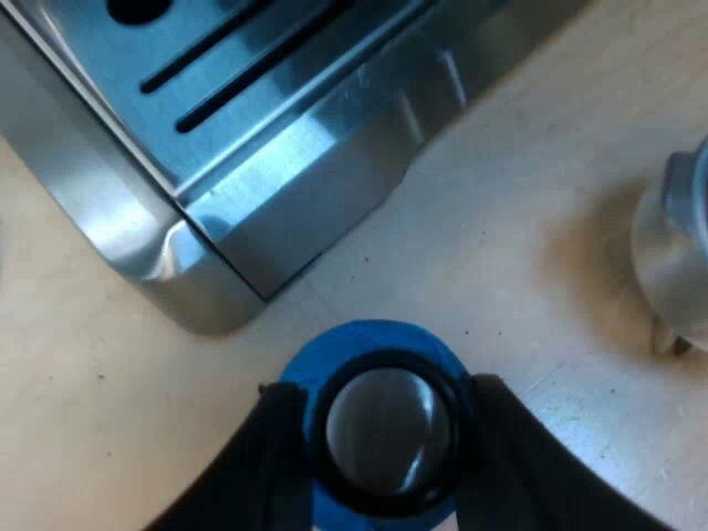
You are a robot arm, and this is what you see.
**how far away is the surface at (69,19) from the blue tamper at (385,434)**
15.4 cm

**So how far away from us is the blue tamper at (385,434) in this picture?**
9.7 cm

**Now find how far the surface at (397,51) is from the surface at (409,308).**
7.9 cm

**Could you tell me how far apart the surface at (28,80) and the surface at (499,181) really are?**
14.4 cm

**What is the depth value of the surface at (69,19)?**
18.6 cm

**How far apart are the surface at (277,298) and the surface at (194,63) in real space, point to point?**
7.6 cm

**From this vantage point, how far off is the surface at (194,63)?**
17.9 cm

